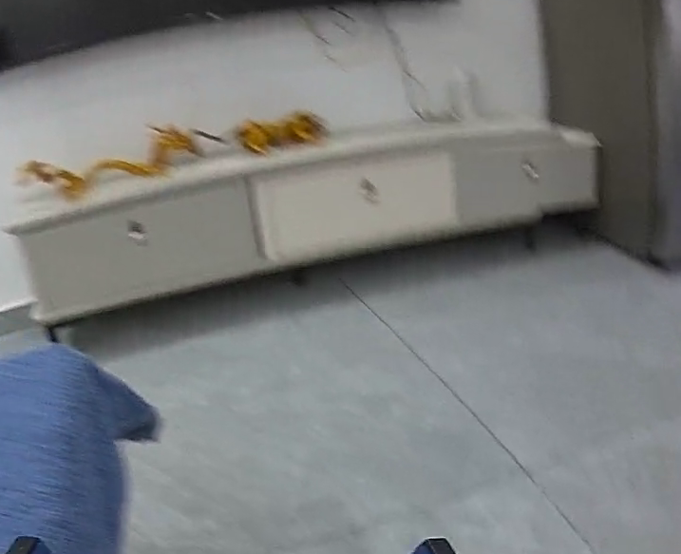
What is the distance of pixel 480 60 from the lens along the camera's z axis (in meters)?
1.918

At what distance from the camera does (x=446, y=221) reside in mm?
1739

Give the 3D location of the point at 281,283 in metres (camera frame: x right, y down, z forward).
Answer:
(-0.176, 0.020, 1.760)

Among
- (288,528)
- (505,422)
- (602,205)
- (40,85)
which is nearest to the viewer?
(288,528)

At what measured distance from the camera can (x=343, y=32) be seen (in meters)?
1.738

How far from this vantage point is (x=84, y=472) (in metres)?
0.339

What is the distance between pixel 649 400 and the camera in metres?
1.094

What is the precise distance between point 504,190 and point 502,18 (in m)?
0.670

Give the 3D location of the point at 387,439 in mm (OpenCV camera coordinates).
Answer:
(92, 293, 1049)

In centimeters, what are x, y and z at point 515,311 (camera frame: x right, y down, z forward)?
(46.1, 7.5, 150.0)

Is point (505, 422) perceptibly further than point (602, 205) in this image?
No

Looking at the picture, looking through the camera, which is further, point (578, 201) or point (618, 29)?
point (578, 201)

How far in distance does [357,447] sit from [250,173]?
2.555 feet

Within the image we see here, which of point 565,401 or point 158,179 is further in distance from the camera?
point 158,179

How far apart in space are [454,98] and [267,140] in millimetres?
701

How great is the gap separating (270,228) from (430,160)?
0.502m

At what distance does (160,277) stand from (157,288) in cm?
3.4

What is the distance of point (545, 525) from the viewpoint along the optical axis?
81.6cm

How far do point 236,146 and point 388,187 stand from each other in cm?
44.7

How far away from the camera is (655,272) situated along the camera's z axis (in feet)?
5.599

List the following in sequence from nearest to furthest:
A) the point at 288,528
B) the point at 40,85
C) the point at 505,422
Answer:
1. the point at 288,528
2. the point at 505,422
3. the point at 40,85

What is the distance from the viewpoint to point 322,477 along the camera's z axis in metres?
0.965

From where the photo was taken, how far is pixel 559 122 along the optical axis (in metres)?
2.013
